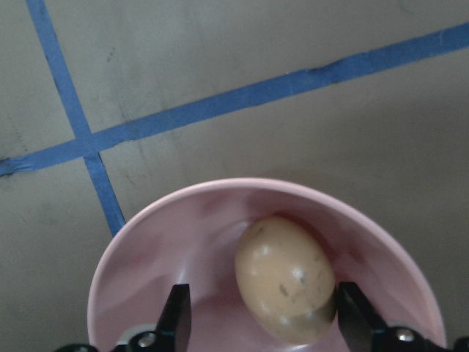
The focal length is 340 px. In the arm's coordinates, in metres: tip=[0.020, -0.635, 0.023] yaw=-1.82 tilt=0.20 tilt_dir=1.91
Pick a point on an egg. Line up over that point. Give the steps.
Egg: at (286, 279)
Going straight down, the gripper lands at: (262, 298)
Gap right in the picture ≈ 0.011 m
Gap up in the picture ≈ 0.021 m
Picture right, in the arm's axes = (cos(yaw), sin(yaw)) = (cos(-1.82), sin(-1.82)) = (-0.247, -0.969)
Picture up, in the arm's axes = (-sin(yaw), cos(yaw)) = (0.969, -0.247)
Move = gap right × picture right + gap up × picture up = 0.011 × (-0.247, -0.969) + 0.021 × (0.969, -0.247) = (0.018, -0.016) m
Goal = tip + move = (0.020, -0.635) + (0.018, -0.016) = (0.038, -0.651) m
Distance to move = √(0.018² + (-0.016)²) = 0.024 m
Lined up before the move (within 0.02 m)? 0.024 ≥ 0.02, so no
